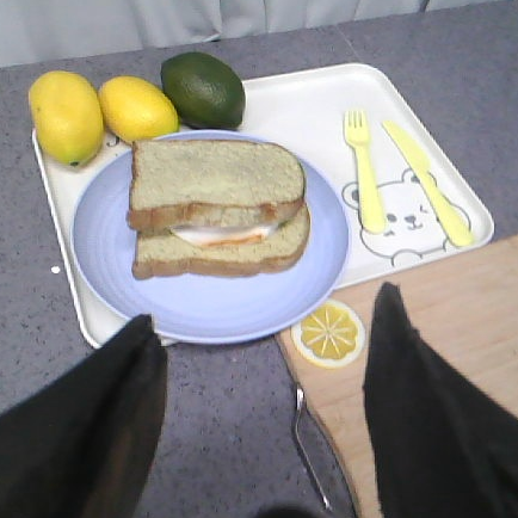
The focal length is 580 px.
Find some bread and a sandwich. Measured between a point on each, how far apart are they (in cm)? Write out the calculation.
Bread: pixel (202, 183), depth ≈ 45.9 cm
Sandwich: pixel (219, 209), depth ≈ 44.0 cm
Gap across the image ≈ 2.6 cm
Depth gap = 45.9 - 44.0 = 1.9 cm
Total distance = sqrt(gap across the image^2 + depth gap^2) = sqrt(2.6^2 + 1.9^2) = 3.2 cm
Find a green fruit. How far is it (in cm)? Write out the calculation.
Pixel: (204, 90)
Edge pixels: (162, 90), (244, 90)
Size in pixels = 244 - 162 = 82 px
Real size ≈ 7.6 cm
Depth = focal length * real size / size in pixels = 580 * 7.6 / 82 = 53.8 cm
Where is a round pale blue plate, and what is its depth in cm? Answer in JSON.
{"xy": [191, 307], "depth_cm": 45.8}
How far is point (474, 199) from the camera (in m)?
0.565
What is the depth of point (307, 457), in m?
0.398
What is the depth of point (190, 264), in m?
0.460
